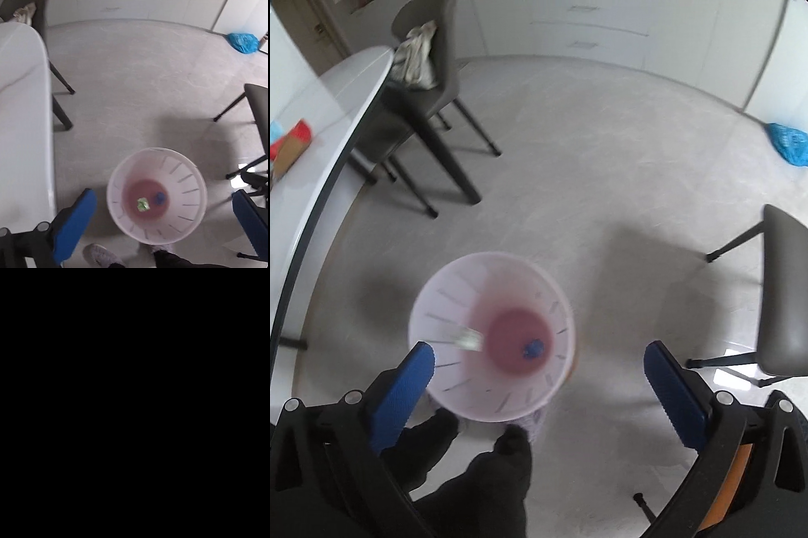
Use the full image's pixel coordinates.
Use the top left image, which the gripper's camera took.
Prompt: Point [209, 177] and point [178, 237]: which of them is farther from the lens?
Options: point [178, 237] | point [209, 177]
Response: point [209, 177]

Prompt: Estimate how far from the lens point [86, 91] is.
Options: 1.152 metres | 0.795 metres | 0.549 metres | 0.379 metres
Response: 1.152 metres

Prompt: I need to know which is nearer the camera, point [164, 37] or point [84, 89].
Options: point [84, 89] | point [164, 37]
Response: point [84, 89]

Prompt: Say the depth of point [226, 120].
Options: 0.745 metres | 1.691 metres | 1.123 metres | 2.548 metres
Response: 1.123 metres

Prompt: Please compute the straight-line distance between point [226, 120] and point [86, 91].
Options: 1.050 metres | 2.078 metres | 4.114 metres
Response: 1.050 metres

